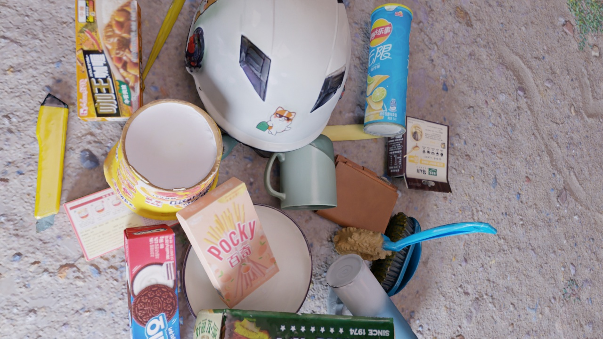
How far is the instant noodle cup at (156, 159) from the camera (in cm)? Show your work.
Opposite edges: (163, 99), (162, 220)
True span across the view ~ 14.5 cm
Span in pixels = sqrt((163 - 162)**2 + (220 - 99)**2) = 121 px
Focal length ~ 430 px
Distance from the camera = focal length * true span / span in pixels = 430 * 14.5 / 121 = 51.5 cm
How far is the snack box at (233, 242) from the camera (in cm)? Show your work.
Opposite edges: (207, 193), (257, 288)
True span across the view ~ 13.5 cm
Span in pixels = sqrt((257 - 207)**2 + (288 - 193)**2) = 107 px
Distance from the camera = focal length * true span / span in pixels = 430 * 13.5 / 107 = 54.3 cm
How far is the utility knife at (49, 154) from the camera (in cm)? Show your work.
Opposite edges: (54, 96), (42, 231)
True span across the view ~ 16.5 cm
Span in pixels = sqrt((54 - 42)**2 + (231 - 96)**2) = 136 px
Distance from the camera = focal length * true span / span in pixels = 430 * 16.5 / 136 = 52.2 cm
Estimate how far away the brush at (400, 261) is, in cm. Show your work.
Opposite edges: (415, 218), (385, 291)
True span across the view ~ 13.2 cm
Span in pixels = sqrt((415 - 385)**2 + (291 - 218)**2) = 79 px
Distance from the camera = focal length * true span / span in pixels = 430 * 13.2 / 79 = 71.8 cm
